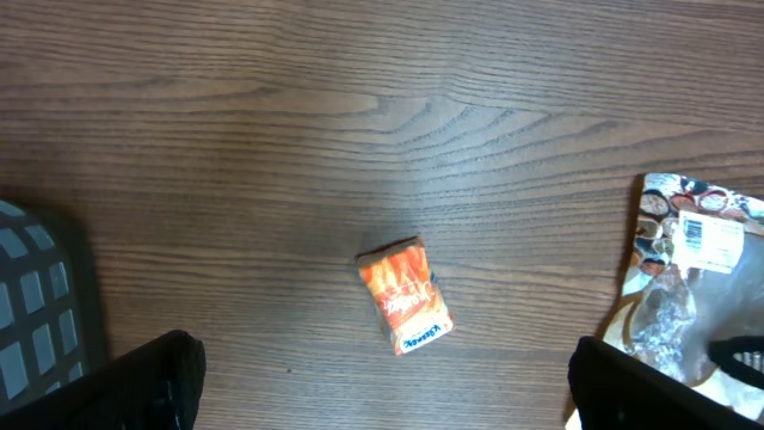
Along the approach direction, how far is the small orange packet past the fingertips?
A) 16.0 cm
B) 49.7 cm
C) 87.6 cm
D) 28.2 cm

A

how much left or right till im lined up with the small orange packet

Right by 0.8 cm

